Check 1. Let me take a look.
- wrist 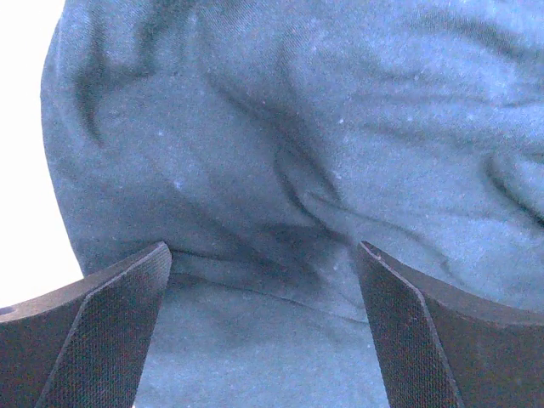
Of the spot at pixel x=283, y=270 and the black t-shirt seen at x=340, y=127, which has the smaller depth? the black t-shirt seen at x=340, y=127
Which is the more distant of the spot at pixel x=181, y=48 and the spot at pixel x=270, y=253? the spot at pixel x=270, y=253
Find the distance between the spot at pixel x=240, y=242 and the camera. about 15.7 centimetres
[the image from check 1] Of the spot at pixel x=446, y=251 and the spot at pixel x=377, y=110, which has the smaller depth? the spot at pixel x=377, y=110
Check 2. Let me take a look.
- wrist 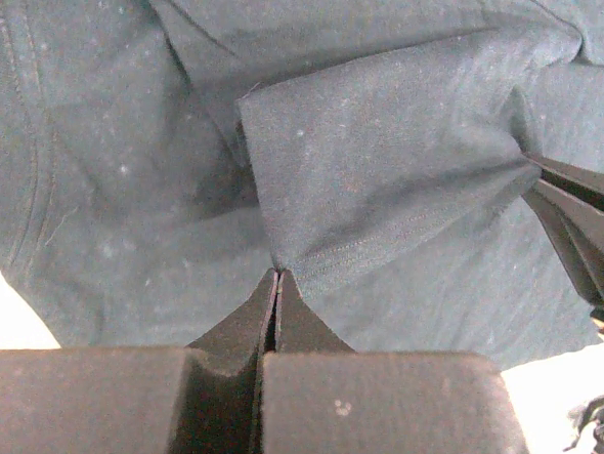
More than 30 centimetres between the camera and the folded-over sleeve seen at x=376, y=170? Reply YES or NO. NO
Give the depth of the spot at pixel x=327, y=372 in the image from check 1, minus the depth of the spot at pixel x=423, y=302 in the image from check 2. -10.6 centimetres
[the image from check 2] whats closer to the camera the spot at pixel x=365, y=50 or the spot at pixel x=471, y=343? the spot at pixel x=365, y=50
